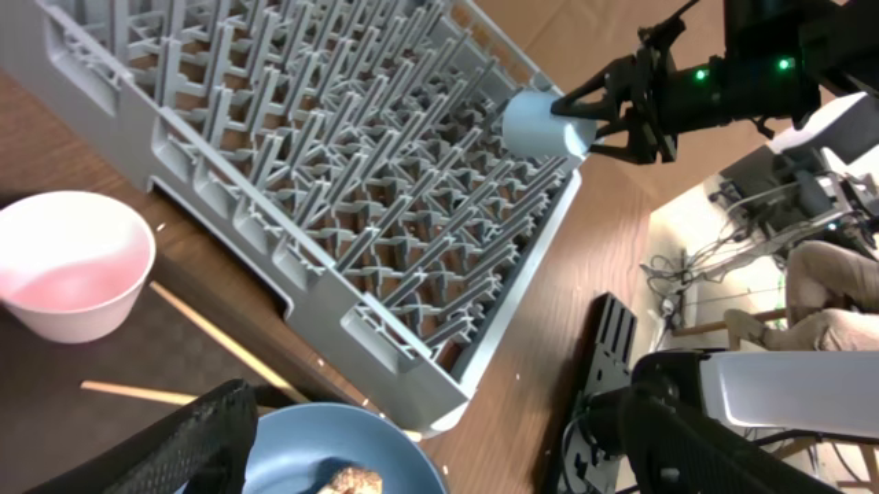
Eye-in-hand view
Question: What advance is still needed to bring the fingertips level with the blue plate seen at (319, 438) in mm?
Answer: 158

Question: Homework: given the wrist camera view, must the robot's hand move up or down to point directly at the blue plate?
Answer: down

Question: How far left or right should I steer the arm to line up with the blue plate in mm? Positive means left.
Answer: 90

